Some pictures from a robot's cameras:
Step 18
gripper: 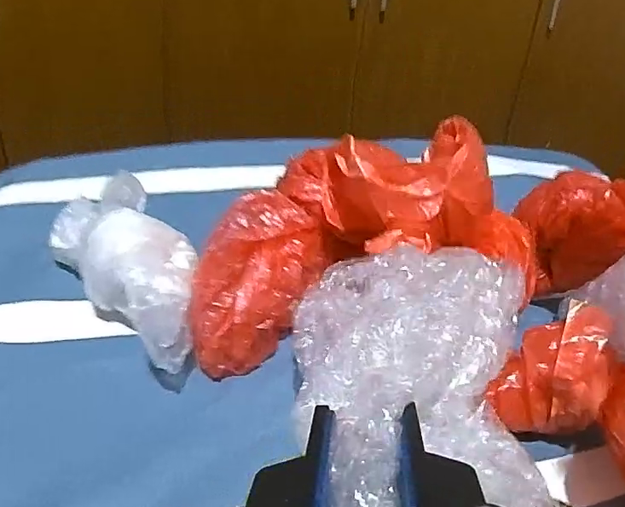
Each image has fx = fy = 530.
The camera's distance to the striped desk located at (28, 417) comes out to 208 mm.
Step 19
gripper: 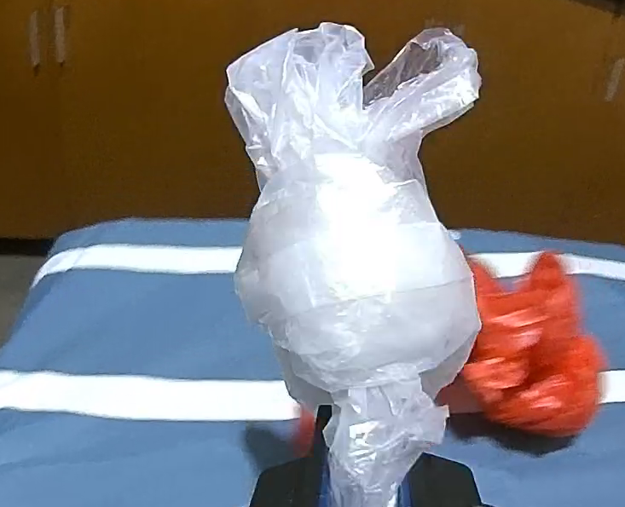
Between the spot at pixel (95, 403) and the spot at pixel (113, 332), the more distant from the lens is the spot at pixel (113, 332).
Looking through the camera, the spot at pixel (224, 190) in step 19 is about 1093 mm away.
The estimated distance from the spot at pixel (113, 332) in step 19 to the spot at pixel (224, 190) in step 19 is 802 mm.
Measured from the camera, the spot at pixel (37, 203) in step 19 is 1072 mm away.
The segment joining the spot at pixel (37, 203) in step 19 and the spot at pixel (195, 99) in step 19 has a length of 444 mm.
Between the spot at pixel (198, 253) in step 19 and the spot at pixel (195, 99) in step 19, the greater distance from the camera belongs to the spot at pixel (195, 99) in step 19.
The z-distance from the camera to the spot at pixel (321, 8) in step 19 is 887 mm.
